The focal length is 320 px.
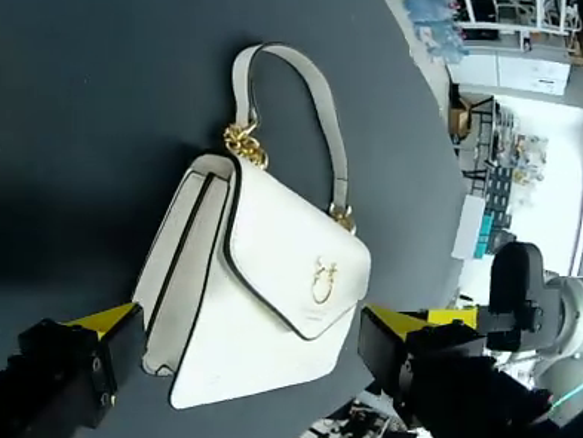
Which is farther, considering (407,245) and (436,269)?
(436,269)

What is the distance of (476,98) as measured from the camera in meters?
4.15

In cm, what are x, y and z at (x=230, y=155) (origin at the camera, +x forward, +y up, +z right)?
(15.9, 3.3, -3.1)

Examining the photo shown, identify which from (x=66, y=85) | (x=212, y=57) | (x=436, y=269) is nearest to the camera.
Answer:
(x=66, y=85)

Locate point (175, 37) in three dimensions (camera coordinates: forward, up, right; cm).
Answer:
(15.5, 10.8, -6.6)

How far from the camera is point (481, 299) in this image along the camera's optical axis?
444.1cm

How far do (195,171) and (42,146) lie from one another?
0.278ft

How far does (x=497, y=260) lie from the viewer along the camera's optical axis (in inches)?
12.29

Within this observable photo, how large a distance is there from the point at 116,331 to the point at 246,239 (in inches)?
3.37

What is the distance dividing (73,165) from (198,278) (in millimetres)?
86

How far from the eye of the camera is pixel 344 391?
0.54 metres

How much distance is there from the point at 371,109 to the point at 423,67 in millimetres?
3384

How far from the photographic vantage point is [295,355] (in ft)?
0.72

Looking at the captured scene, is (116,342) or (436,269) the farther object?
(436,269)

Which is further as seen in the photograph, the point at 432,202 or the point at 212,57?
the point at 432,202

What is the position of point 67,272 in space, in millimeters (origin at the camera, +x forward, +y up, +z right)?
(135, -31, -117)

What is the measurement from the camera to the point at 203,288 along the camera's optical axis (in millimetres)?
144

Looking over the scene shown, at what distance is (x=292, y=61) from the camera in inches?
9.22

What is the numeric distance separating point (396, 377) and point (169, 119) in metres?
0.17

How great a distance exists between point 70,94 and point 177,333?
133 millimetres

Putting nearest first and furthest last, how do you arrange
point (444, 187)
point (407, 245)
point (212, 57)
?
point (212, 57) < point (407, 245) < point (444, 187)

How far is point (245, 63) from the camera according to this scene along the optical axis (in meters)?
0.19

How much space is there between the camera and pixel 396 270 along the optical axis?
57.6 centimetres
